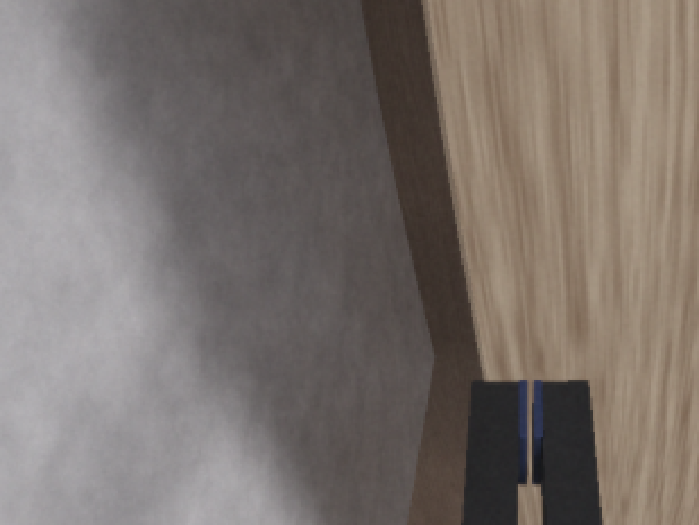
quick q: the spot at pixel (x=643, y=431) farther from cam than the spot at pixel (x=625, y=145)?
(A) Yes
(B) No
(A)
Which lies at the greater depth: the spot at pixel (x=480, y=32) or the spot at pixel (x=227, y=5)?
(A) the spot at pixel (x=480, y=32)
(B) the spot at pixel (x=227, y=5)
(B)
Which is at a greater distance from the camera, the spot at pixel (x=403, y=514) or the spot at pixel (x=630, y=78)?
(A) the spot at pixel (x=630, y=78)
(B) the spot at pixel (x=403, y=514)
(B)
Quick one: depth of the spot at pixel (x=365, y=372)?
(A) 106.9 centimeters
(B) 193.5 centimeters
(A)
